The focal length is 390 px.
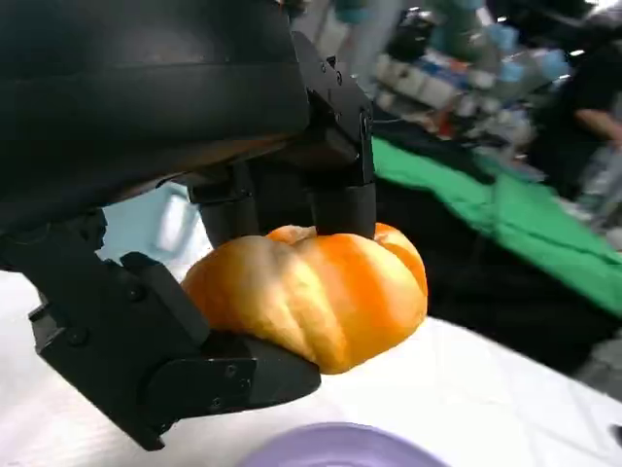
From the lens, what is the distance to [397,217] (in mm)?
567

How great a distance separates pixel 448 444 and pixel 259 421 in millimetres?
155

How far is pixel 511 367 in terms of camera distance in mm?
436

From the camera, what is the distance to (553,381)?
1.456ft

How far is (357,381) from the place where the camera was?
320mm

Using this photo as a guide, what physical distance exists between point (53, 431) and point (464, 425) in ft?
0.979

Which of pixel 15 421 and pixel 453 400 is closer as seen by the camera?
pixel 15 421

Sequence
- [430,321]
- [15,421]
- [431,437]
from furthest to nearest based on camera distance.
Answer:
1. [430,321]
2. [431,437]
3. [15,421]

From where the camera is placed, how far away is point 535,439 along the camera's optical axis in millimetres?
344

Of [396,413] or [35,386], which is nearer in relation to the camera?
[35,386]

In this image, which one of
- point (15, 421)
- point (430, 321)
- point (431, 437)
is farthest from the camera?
point (430, 321)

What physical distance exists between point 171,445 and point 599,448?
39.8cm

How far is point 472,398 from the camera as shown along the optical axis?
0.361m

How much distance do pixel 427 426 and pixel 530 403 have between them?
155mm

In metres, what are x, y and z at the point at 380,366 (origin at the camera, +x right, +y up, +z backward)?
(0.059, -0.120, -0.349)

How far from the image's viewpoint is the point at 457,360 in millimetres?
406

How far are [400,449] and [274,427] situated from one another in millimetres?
84

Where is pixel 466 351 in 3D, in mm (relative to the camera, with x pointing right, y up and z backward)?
(168, -131, -426)

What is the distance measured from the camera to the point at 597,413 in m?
0.419

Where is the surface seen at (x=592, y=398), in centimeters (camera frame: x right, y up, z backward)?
(32.3, -19.2, -44.3)

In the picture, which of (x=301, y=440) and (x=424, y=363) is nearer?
(x=301, y=440)

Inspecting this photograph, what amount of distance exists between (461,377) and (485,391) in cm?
2.7

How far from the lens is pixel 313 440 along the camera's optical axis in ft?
0.776
